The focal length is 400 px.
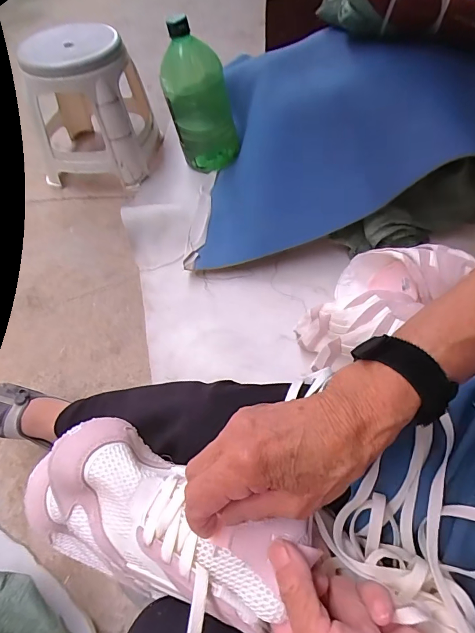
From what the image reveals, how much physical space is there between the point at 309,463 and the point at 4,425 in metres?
0.57

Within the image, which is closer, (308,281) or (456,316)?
(456,316)

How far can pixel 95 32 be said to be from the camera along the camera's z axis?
1.00 meters

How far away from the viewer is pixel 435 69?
0.91 metres

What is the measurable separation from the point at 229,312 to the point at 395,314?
354 millimetres

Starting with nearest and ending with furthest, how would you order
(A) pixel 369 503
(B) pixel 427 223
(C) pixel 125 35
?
1. (A) pixel 369 503
2. (B) pixel 427 223
3. (C) pixel 125 35

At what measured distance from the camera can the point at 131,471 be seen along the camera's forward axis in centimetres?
28.3

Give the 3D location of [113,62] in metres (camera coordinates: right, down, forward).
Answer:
(-0.301, -0.617, 0.960)

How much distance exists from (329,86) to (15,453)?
3.333ft

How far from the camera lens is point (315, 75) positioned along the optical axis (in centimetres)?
94.5

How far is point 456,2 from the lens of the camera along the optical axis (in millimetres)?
823

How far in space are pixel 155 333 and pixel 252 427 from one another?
2.051ft

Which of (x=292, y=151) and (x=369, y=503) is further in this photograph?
(x=292, y=151)

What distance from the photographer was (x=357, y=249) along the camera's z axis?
87.5cm

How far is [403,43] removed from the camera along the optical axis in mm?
879

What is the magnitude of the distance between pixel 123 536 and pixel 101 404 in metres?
0.30

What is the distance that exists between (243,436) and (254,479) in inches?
0.94

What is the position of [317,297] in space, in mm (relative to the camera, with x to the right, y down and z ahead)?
(175, -42, 862)

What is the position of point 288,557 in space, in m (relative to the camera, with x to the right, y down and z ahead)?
(0.031, 0.146, 0.240)

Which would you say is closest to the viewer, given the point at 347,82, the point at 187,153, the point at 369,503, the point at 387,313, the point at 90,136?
the point at 369,503

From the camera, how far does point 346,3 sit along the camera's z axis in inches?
35.67

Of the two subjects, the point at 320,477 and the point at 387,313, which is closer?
the point at 320,477

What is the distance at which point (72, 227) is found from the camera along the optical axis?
1.05 m
